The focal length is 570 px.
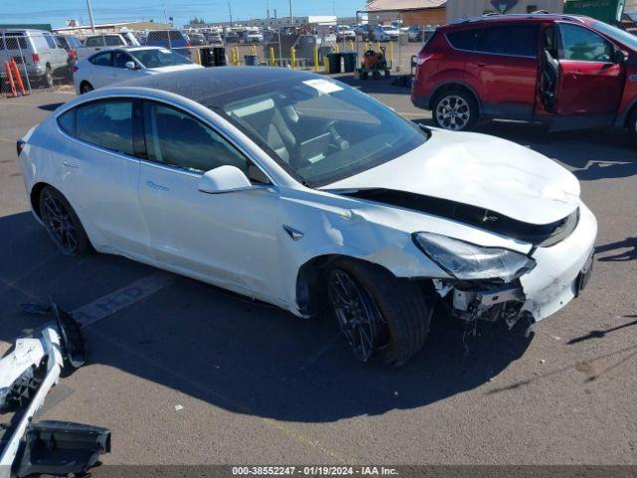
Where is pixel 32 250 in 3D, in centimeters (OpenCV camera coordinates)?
(-281, 11, 561)

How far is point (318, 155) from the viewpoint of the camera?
3.77 m

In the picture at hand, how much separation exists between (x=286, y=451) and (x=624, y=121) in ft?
23.6

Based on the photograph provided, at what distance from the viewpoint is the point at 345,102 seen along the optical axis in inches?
177

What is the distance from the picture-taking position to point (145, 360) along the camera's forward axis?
370 centimetres

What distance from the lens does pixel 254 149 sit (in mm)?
3557

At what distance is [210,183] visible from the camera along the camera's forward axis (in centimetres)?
334

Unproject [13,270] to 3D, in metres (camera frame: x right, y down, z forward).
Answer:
(-2.78, 0.29, 5.19)

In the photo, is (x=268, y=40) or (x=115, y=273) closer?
(x=115, y=273)

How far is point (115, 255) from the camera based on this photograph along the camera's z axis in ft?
16.4

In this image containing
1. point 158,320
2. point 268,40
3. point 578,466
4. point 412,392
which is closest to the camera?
point 578,466

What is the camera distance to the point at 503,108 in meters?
8.79

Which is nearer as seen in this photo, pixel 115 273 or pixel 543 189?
pixel 543 189

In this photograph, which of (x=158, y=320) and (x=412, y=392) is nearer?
(x=412, y=392)

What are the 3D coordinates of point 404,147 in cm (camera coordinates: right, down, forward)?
(61, -65, 405)

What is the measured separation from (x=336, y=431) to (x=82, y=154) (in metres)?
3.11

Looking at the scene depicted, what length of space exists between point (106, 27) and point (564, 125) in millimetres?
55990

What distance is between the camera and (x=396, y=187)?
10.8 feet

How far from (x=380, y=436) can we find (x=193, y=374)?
125 cm

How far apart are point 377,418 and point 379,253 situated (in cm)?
88

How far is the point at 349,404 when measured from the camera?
3.16 meters

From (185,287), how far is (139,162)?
1072mm

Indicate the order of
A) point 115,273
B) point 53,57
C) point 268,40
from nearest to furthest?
point 115,273
point 53,57
point 268,40
